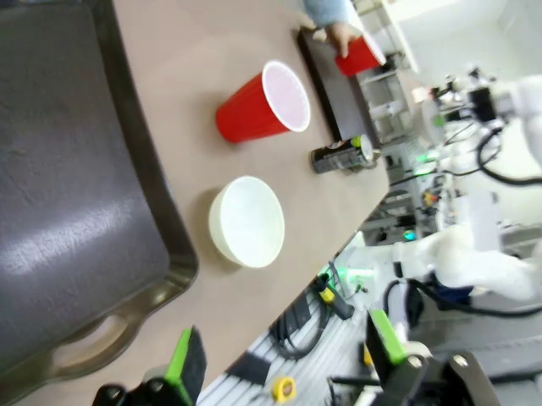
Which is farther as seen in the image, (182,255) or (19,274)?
(182,255)

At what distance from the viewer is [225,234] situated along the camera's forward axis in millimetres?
326

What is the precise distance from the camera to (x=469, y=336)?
112.99 inches

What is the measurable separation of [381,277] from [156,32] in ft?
2.77

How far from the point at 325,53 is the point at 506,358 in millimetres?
3486

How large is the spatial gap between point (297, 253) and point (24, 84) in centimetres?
45.6

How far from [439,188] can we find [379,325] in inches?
109.68

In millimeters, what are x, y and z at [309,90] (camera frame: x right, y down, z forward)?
(87, -263, 655)

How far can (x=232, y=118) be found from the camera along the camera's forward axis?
0.39 m

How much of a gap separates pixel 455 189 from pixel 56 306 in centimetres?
336.3

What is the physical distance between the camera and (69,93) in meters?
0.25

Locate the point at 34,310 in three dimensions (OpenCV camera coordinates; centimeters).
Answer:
(-20.1, 8.8, 19.5)

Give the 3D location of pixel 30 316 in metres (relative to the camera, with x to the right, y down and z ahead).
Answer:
(-0.203, 0.092, 0.191)

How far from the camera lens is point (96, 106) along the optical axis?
0.897ft

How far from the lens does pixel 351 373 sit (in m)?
0.87

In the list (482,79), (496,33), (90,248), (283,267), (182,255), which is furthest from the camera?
(496,33)

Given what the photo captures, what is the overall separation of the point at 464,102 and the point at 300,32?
1.413 ft

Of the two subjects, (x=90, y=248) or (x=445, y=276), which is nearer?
(x=90, y=248)

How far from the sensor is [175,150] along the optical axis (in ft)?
1.16

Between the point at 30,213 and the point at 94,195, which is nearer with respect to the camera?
the point at 30,213

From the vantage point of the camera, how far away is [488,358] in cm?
246.5

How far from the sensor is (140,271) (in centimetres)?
28.9

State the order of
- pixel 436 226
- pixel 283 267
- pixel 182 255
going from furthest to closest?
pixel 436 226 → pixel 283 267 → pixel 182 255
